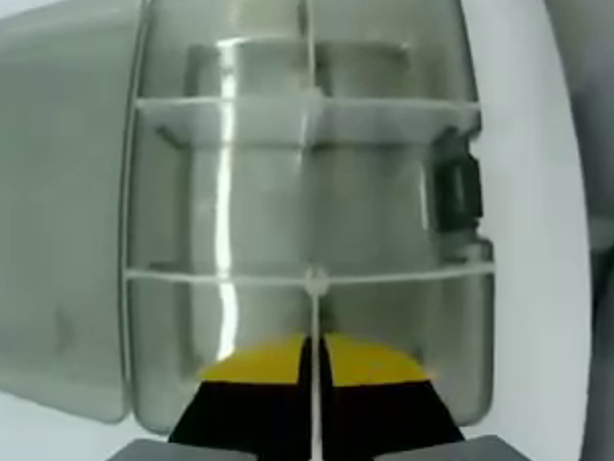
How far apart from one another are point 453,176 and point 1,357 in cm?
20.0

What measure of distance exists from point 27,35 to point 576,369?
30.9cm

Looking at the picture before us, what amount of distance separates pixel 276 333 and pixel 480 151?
0.390ft

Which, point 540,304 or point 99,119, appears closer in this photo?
point 99,119

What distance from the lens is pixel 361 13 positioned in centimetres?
15.2

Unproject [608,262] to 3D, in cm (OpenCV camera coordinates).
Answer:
(16.8, 2.6, 19.7)

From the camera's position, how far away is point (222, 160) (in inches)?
6.90

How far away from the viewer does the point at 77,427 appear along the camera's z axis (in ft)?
0.544

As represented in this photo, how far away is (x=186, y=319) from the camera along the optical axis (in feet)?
0.557

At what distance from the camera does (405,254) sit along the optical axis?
176 mm

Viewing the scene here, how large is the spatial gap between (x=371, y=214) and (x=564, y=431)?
157 mm

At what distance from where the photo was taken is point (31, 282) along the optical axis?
0.488 feet

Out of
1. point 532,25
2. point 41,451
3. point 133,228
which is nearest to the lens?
point 133,228

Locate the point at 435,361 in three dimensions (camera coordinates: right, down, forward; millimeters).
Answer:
(54, 58, 173)

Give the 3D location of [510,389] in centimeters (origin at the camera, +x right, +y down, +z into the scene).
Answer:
(9.3, 7.8, 17.5)

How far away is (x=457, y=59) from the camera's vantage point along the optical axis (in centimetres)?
13.7

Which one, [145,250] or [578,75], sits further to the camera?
[578,75]

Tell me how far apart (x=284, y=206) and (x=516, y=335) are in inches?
4.76

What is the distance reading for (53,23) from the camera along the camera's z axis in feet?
0.482

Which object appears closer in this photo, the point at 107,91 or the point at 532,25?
the point at 107,91

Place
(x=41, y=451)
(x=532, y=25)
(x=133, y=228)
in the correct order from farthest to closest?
(x=532, y=25) → (x=41, y=451) → (x=133, y=228)

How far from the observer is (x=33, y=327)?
5.75 inches

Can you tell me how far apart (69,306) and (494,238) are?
179mm
